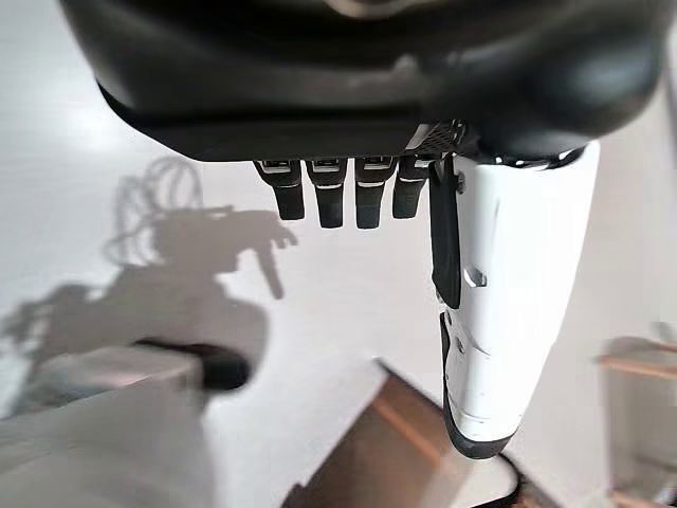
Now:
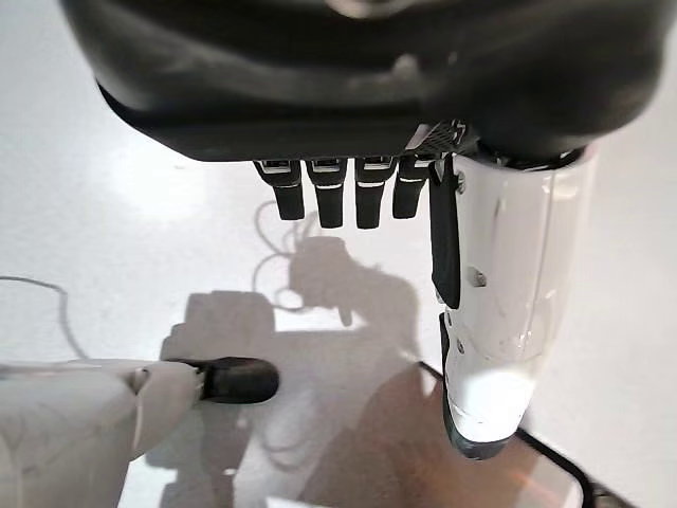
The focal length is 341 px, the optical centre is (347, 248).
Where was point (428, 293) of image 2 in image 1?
[412, 283]
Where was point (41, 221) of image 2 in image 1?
[24, 176]
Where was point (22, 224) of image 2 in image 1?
out of view
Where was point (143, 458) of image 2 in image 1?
hidden
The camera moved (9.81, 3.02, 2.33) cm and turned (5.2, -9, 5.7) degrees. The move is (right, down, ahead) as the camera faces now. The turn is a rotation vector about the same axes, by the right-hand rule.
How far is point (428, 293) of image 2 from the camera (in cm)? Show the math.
Match in image 1: (412, 283)
Lens distortion: small
Without the rotation = (412, 283) rotated by (-5.2, 9, -5.7) degrees = (476, 307)
Parallax in x = 476 - 428 = 48 px
Pixels from centre = 476 - 347 = 129 px
Depth = (focal length · move right - pixels from centre · move ahead) / parallax = (341 · 9.81 - 129 · 2.33) / 48 = (3345.21 - 300.57) / 48 = 3044.64 / 48 = 63.4 cm
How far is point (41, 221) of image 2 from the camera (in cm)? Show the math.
Match in image 1: (24, 176)
Lens distortion: small
Without the rotation = (24, 176) rotated by (-5.2, 9, -5.7) degrees = (112, 240)
Parallax in x = 112 - 41 = 71 px
Pixels from centre = 112 - 347 = -235 px
Depth = (focal length · move right - pixels from centre · move ahead) / parallax = (341 · 9.81 - (-235) · 2.33) / 71 = (3345.21 - (-547.55)) / 71 = 3892.76 / 71 = 54.8 cm
